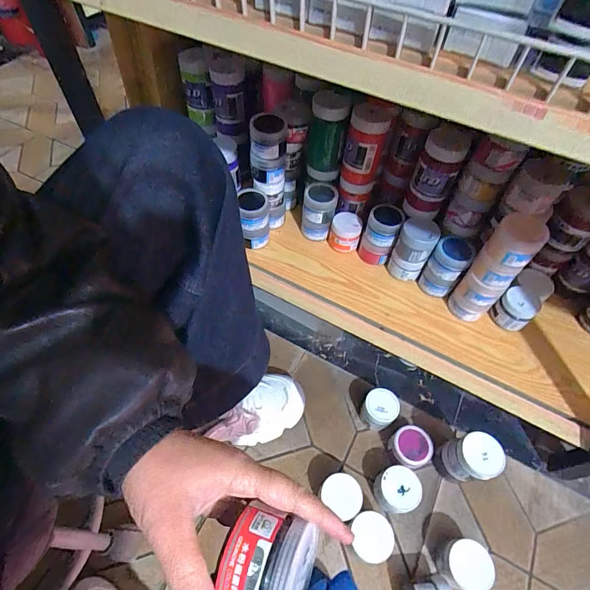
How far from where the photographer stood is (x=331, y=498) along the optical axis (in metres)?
0.524

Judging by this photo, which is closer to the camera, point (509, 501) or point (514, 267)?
point (514, 267)

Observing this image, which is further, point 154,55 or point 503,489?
point 154,55

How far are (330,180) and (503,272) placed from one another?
0.322 meters

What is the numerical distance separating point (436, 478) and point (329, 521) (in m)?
0.427

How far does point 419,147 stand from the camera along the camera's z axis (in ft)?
1.965

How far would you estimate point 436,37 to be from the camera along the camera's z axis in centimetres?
28.0

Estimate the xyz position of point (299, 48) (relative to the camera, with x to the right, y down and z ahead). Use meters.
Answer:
(0.004, -0.224, 0.330)

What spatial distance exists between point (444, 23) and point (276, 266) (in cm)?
45.7

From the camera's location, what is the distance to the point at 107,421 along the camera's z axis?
21.5cm

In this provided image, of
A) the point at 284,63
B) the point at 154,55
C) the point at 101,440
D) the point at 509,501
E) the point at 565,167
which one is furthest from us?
the point at 154,55

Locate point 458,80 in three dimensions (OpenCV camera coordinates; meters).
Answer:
(0.131, -0.172, 0.291)

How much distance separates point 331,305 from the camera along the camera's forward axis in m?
0.636

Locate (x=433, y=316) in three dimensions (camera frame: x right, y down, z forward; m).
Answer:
(0.234, 0.037, 0.615)

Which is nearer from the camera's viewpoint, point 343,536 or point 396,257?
point 343,536

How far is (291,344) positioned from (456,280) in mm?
318

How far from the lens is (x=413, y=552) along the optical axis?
52.7 cm

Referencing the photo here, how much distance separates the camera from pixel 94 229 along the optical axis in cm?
31.0

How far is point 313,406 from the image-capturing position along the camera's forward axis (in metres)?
0.643

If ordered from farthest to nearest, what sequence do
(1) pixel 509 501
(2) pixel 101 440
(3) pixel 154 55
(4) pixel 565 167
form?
(3) pixel 154 55, (1) pixel 509 501, (4) pixel 565 167, (2) pixel 101 440

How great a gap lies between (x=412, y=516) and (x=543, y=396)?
0.267 meters

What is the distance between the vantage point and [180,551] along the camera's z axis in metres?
0.204

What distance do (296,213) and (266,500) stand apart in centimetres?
60.1
